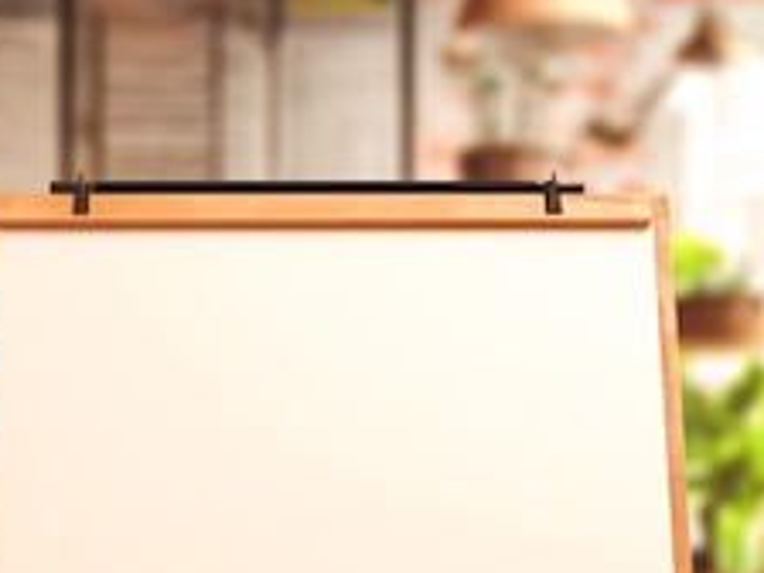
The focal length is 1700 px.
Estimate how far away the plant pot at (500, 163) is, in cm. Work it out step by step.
Edges: (459, 161), (551, 161)
Real span ≈ 25.4 cm
Apparent span = 551 − 459 = 92 px
Depth = focal length × real span / apparent span = 1700 × 25.4 / 92 = 469.3 cm
